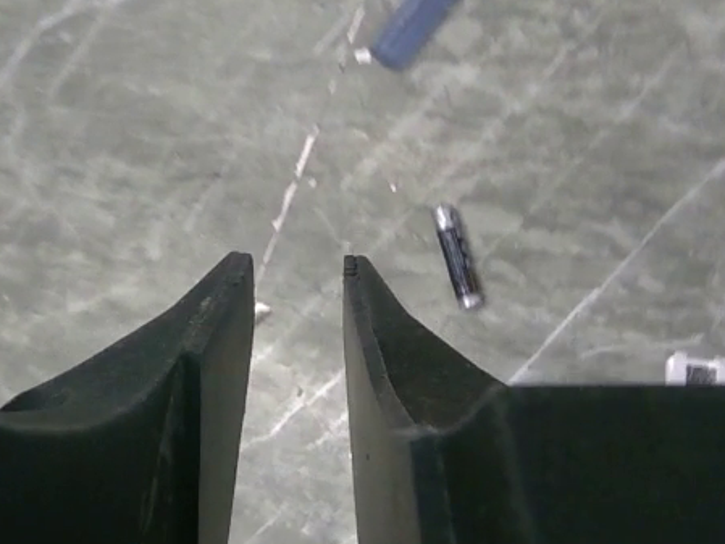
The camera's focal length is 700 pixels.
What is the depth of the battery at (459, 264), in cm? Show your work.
Physical size ≈ 4.4 cm
Edge pixels: (442, 205), (473, 309)
Size in the image = √((473 - 442)² + (309 - 205)²) = 109 px
Depth = focal length · physical size / size in the image = 700 · 4.4 / 109 = 28.3 cm
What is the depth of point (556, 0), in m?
0.29
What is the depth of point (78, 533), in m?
0.06
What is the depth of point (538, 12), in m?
0.29
